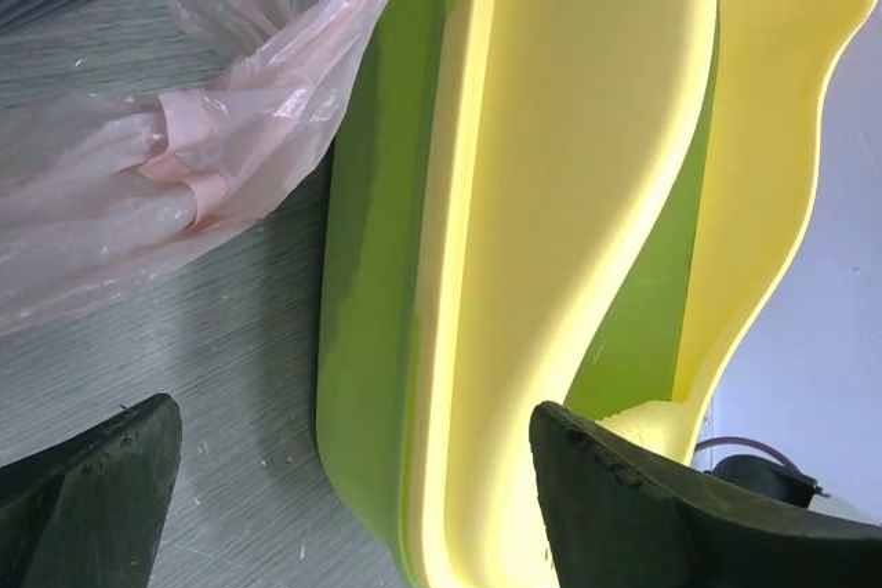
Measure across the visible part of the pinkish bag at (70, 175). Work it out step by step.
Real span ≈ 2.4 cm
Edges: (41, 105), (121, 296)
Span in pixels = sqrt((121 - 41)^2 + (296 - 105)^2) = 207 px
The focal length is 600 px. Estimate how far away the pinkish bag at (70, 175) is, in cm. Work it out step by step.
Distance from the camera = focal length * real span / span in pixels = 600 * 2.4 / 207 = 7.0 cm
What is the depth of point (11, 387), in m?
0.195
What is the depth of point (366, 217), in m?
0.237
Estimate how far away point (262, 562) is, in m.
0.279
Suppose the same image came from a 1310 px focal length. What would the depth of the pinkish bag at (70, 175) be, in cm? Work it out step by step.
Distance from the camera = focal length * real span / span in pixels = 1310 * 2.4 / 207 = 15.2 cm
